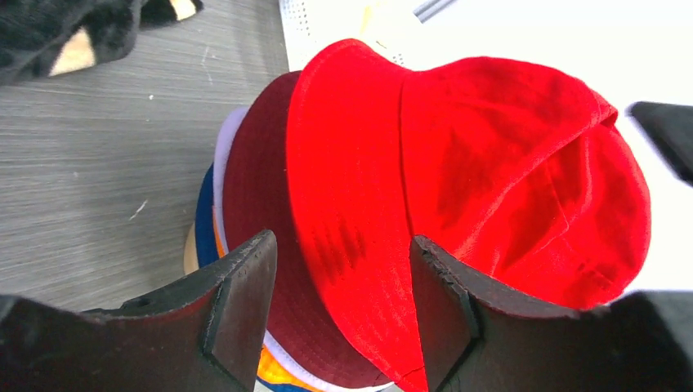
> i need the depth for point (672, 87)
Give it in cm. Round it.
About 60 centimetres.
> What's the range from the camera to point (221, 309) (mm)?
The camera is 83 millimetres from point (221, 309).
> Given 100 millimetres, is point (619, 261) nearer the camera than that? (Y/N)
N
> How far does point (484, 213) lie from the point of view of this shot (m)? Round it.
Depth: 0.16 metres.
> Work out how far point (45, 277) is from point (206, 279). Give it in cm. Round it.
Looks like 26 centimetres.
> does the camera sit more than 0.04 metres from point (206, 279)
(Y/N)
Y
